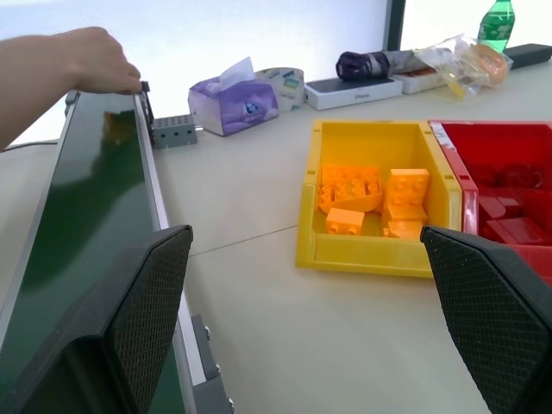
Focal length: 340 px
**Question:** How much farther from the viewer is pixel (156, 223) than pixel (126, 290)? Roughly is fine.
**Answer:** 17 centimetres

**Question:** Where along the depth axis is pixel (451, 58), counting from the camera? Roughly is fine.
**Answer:** 65 centimetres

**Question:** the camera and pixel (265, 304) more than 40 centimetres apart?
**Answer:** No

**Question:** how far is pixel (156, 223) from pixel (451, 58) in real life
Roughly is fine.
**Answer:** 66 centimetres

**Question:** Which is farther away in this picture, pixel (24, 316) or pixel (299, 316)?
**Answer:** Pixel (299, 316)

**Question:** Work out how far pixel (299, 316) is from pixel (24, 316). Roughly is fine.
**Answer:** 17 centimetres

**Question:** Camera distance of pixel (372, 31)? Roughly is fine.
**Answer:** 93 centimetres

